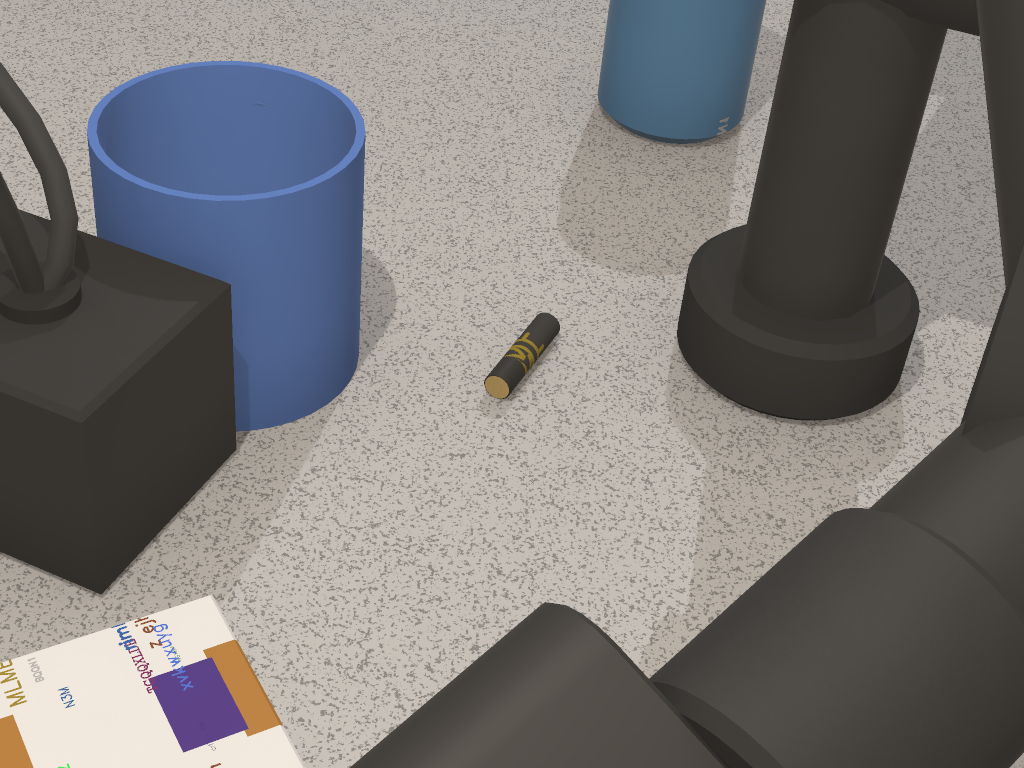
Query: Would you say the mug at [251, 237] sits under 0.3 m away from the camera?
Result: no
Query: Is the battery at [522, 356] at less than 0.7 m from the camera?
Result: yes
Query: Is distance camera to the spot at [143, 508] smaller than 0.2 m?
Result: no
